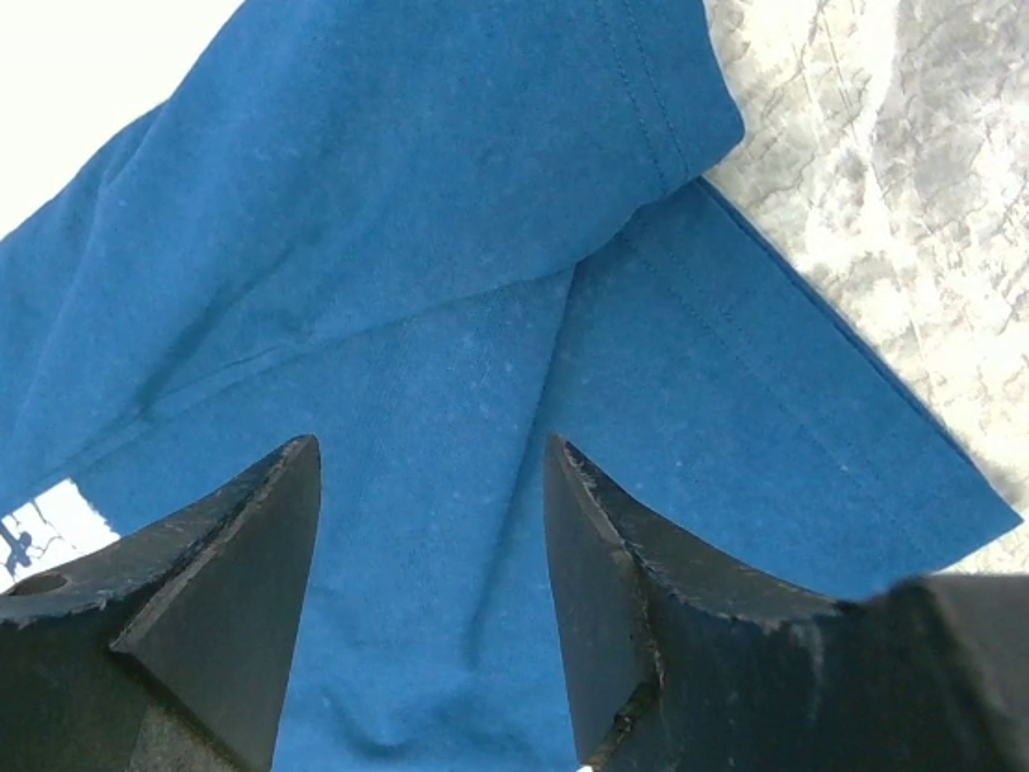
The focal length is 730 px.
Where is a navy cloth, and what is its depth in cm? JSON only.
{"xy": [371, 242], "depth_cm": 22.0}
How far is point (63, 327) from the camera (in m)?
0.233
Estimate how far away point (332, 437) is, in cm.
24.9
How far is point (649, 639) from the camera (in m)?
0.068
